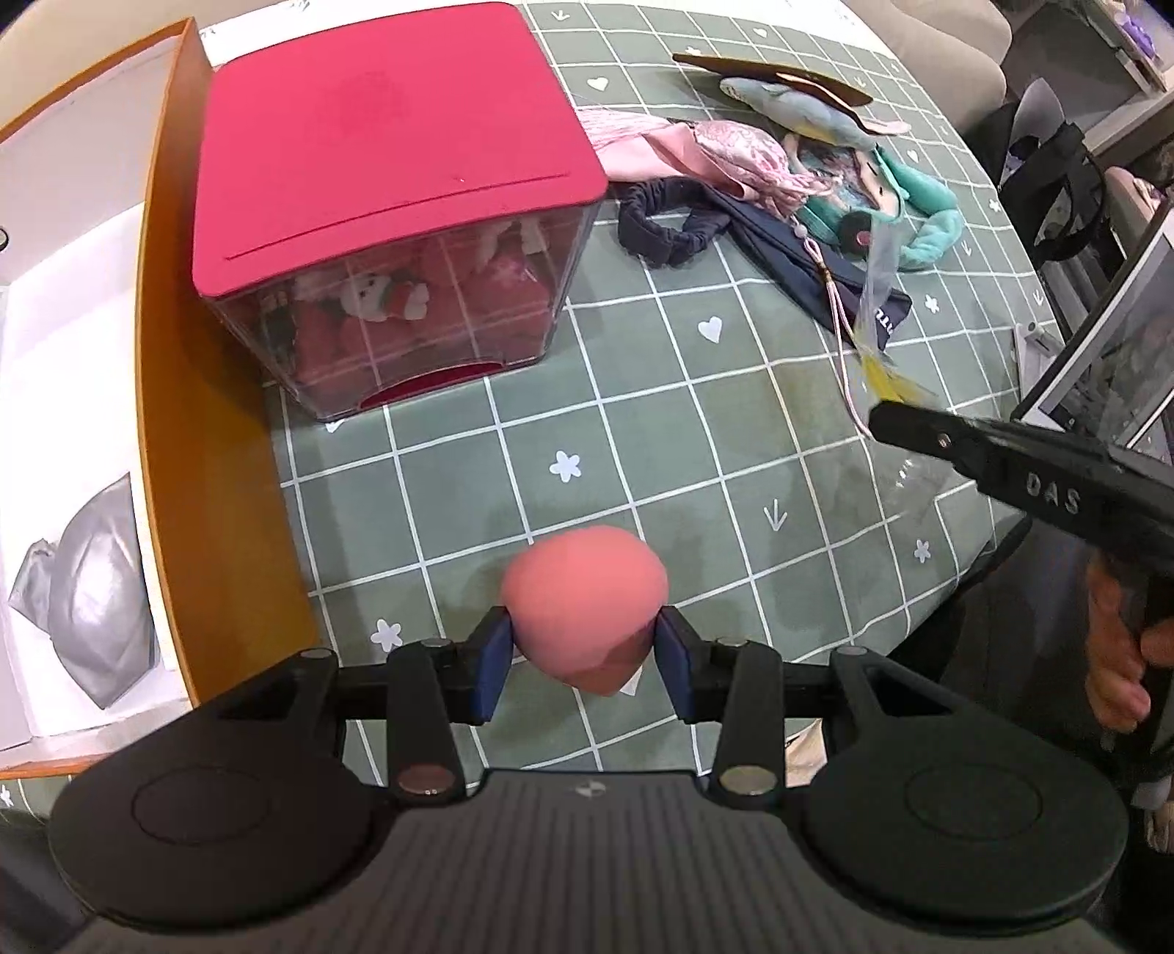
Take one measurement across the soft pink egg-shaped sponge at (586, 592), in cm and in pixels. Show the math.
Physical span: about 4.7 cm
Edge pixels: (546, 674), (619, 527)
Span in pixels = sqrt((619 - 546)^2 + (674 - 527)^2) = 164 px
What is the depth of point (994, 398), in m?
0.31
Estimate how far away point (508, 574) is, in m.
0.15
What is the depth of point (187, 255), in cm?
13.7
